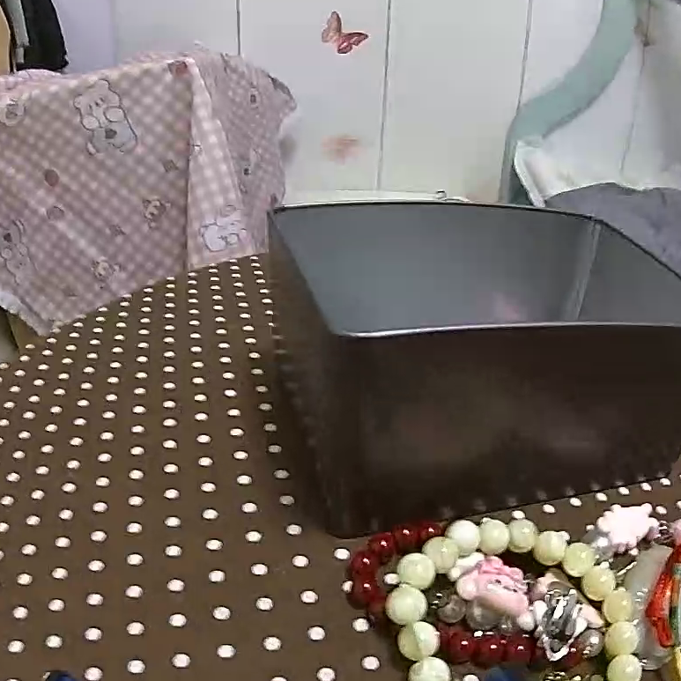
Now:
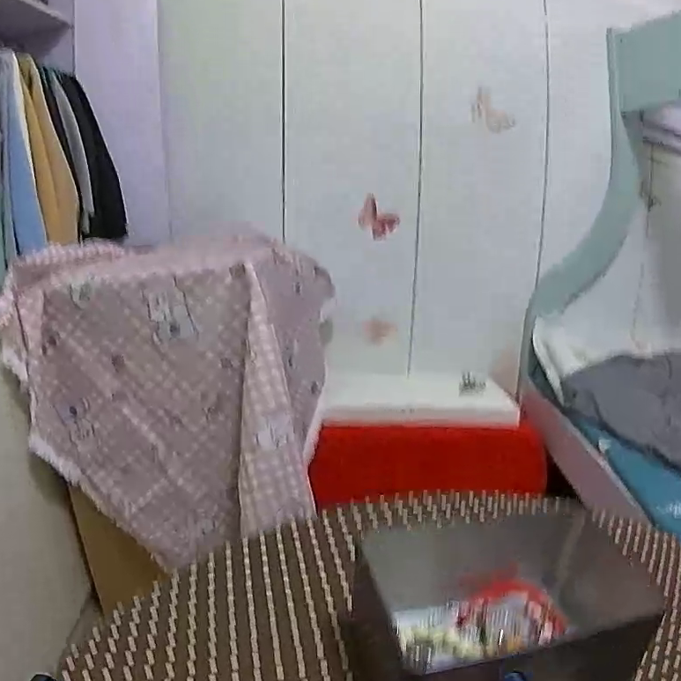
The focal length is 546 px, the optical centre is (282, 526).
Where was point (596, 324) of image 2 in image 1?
[584, 154]
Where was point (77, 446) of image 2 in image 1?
[13, 274]
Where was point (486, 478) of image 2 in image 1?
hidden
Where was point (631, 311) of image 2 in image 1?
[622, 145]
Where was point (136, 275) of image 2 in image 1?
[66, 84]
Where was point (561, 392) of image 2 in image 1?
[545, 213]
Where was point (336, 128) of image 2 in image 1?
out of view
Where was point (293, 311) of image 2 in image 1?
[247, 119]
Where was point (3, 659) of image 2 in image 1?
out of view
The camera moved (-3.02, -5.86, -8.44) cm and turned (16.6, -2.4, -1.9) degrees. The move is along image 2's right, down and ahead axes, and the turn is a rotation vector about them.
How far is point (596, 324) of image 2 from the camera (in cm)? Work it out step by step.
In image 1: (584, 154)
Lens distortion: too large to triangulate
Estimated depth: about 146.3 cm
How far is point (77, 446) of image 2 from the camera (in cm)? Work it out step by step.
In image 1: (13, 274)
Lens distortion: too large to triangulate
Estimated depth: about 102.3 cm
